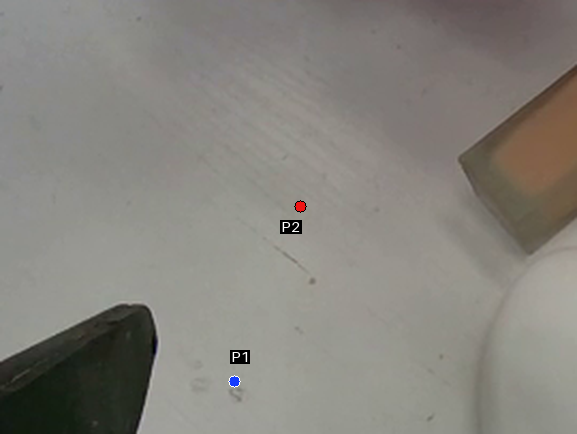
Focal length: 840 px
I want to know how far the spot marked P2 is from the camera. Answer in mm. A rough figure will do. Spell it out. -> Three hundred twenty-one millimetres.
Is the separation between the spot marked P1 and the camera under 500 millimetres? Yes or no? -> Yes.
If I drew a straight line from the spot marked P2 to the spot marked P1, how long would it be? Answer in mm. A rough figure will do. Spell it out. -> Sixty-nine millimetres.
